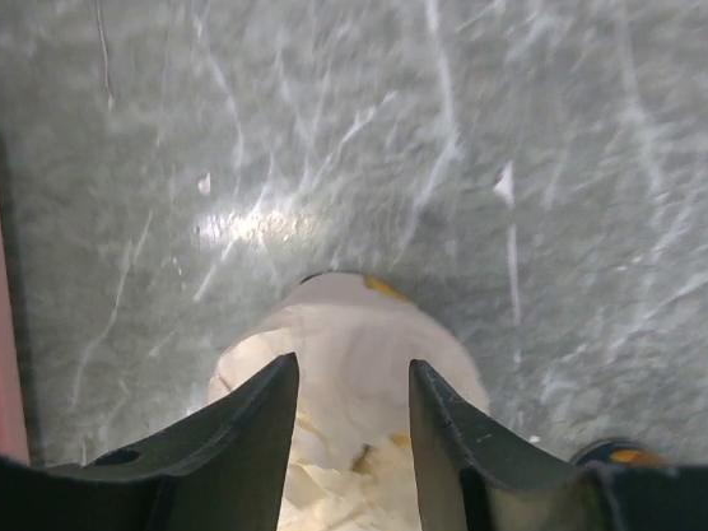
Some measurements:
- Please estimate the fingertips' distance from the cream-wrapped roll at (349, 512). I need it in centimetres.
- about 7 cm
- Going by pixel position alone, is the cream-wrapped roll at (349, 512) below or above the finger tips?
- below
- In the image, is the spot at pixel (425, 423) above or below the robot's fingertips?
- below
